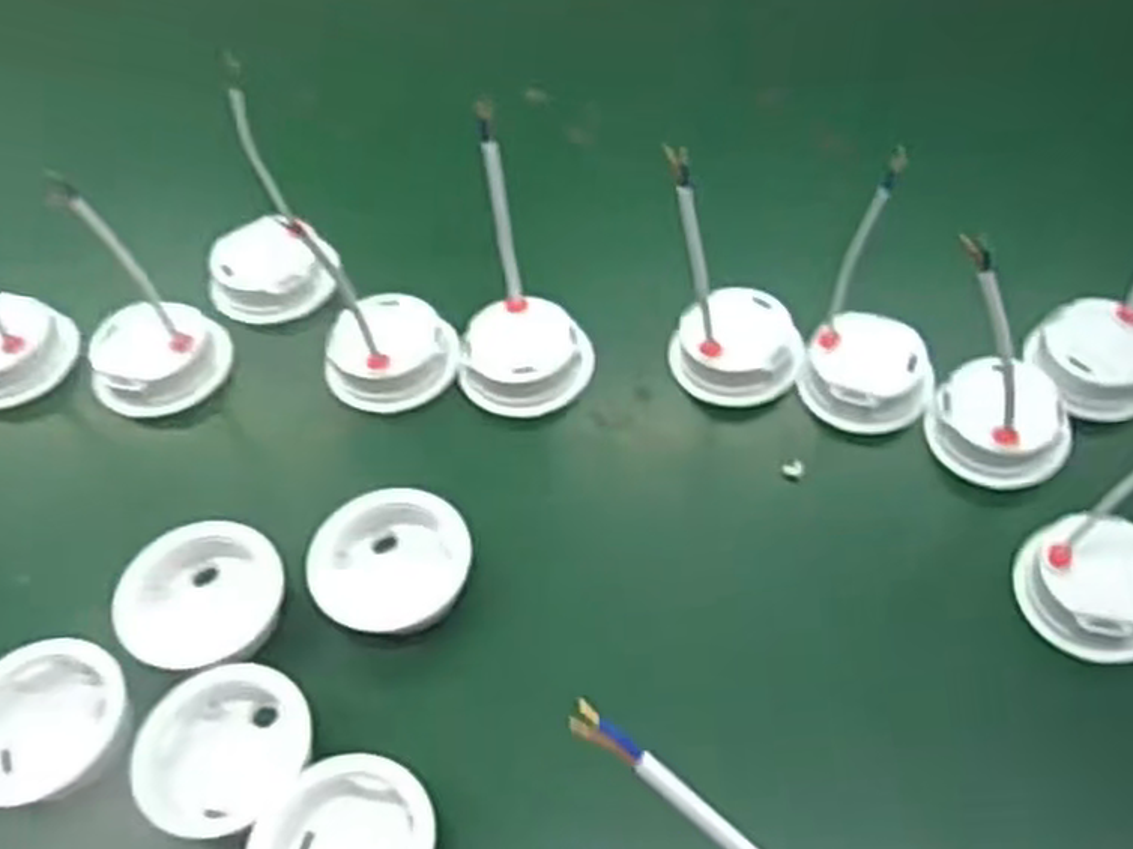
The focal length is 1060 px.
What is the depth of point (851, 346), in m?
0.496
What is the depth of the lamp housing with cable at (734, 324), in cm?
53.4
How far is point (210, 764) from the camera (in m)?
0.443
